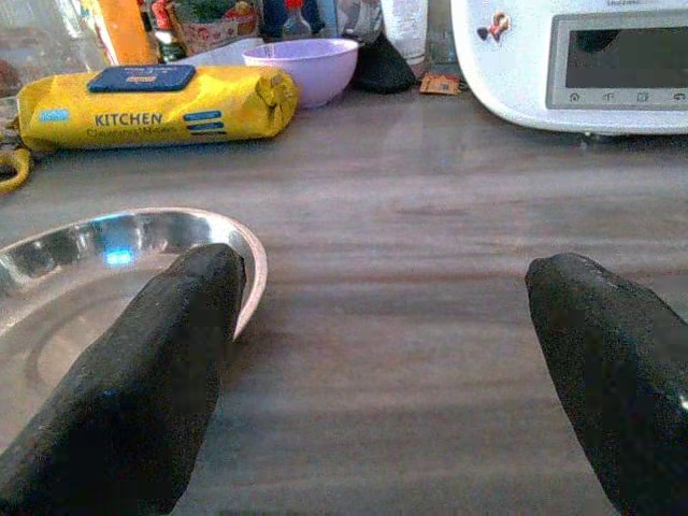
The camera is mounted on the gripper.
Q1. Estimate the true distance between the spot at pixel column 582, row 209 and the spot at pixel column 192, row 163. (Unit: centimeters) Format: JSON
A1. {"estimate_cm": 31.1}

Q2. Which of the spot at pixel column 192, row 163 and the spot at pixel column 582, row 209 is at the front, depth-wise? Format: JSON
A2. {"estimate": "spot at pixel column 582, row 209"}

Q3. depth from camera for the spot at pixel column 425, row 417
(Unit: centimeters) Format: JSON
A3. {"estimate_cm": 15.6}

